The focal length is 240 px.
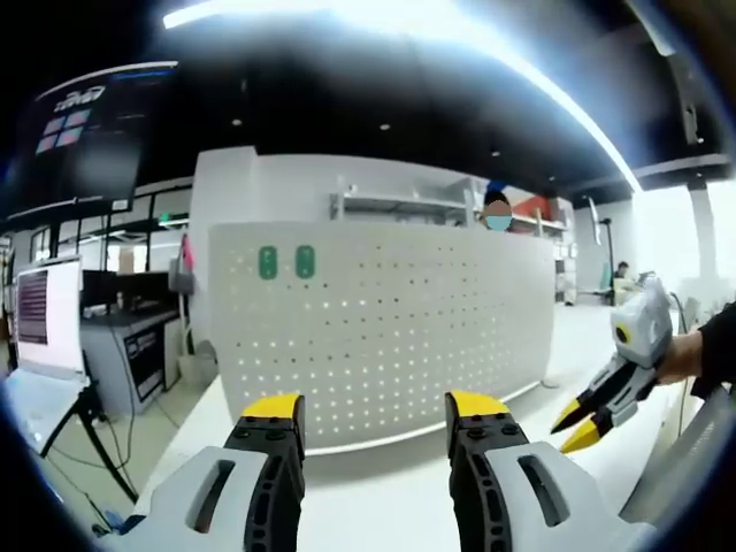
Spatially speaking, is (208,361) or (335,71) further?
(208,361)

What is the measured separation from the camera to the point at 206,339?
2140mm

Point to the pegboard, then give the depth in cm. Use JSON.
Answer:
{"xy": [378, 332], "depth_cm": 35.3}

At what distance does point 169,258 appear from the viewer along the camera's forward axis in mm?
2623

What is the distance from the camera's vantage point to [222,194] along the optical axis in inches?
88.38

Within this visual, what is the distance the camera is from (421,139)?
2492 mm

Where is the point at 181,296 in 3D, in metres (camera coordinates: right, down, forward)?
(-1.895, 0.153, 1.882)

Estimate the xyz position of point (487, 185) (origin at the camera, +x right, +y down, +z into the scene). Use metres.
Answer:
(1.832, -1.510, 3.369)

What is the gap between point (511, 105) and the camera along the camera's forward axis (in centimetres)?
174.5

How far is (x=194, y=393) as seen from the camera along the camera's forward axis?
159.5 cm

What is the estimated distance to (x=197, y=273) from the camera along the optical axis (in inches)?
84.14

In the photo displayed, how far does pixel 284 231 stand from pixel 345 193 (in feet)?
6.72

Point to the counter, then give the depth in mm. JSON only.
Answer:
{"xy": [378, 490], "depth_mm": 245}

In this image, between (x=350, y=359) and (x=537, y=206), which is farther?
(x=537, y=206)

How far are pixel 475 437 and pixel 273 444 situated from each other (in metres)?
0.07

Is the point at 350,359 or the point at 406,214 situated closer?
the point at 350,359

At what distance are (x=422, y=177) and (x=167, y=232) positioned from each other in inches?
149.55

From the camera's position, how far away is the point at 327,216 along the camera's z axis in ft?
8.98

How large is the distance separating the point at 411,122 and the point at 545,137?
5.962ft
